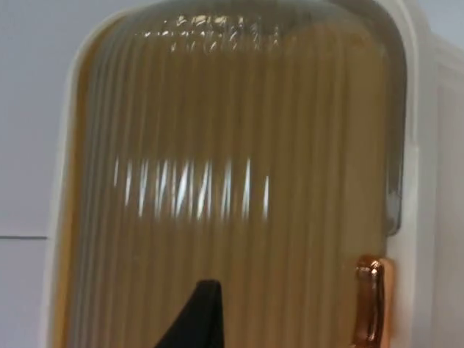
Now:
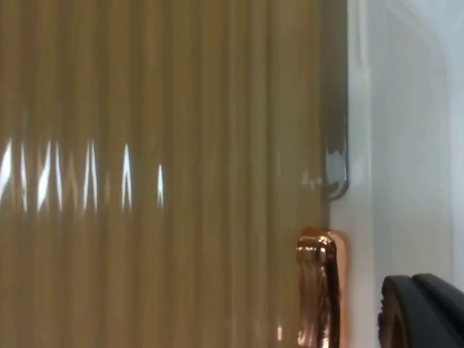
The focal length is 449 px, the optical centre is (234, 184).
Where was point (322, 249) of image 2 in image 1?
[374, 270]
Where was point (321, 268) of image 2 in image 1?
[374, 284]
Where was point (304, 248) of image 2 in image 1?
[362, 269]
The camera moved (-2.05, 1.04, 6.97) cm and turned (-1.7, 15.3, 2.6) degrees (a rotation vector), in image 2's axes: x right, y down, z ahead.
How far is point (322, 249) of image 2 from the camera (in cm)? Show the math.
Match in image 1: (374, 270)
Lens distortion: small
With the camera's turn undone = (374, 270) rotated by (1.7, -15.3, -2.6) degrees = (253, 249)
Parallax in x = 253 - 322 = -69 px
Pixels from centre = 253 - 234 = 19 px
Depth = (focal length * move right - pixels from centre * move ahead) / parallax = (449 * (-2.05) - 19 * 6.97) / (-69) = (-920.45 - 132.43) / (-69) = -1052.88 / (-69) = 15.3 cm
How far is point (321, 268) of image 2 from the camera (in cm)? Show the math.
Match in image 1: (374, 284)
Lens distortion: small
With the camera's turn undone = (374, 284) rotated by (1.7, -15.3, -2.6) degrees = (253, 262)
Parallax in x = 253 - 321 = -68 px
Pixels from centre = 253 - 234 = 19 px
Depth = (focal length * move right - pixels from centre * move ahead) / parallax = (449 * (-2.05) - 19 * 6.97) / (-68) = (-920.45 - 132.43) / (-68) = -1052.88 / (-68) = 15.5 cm
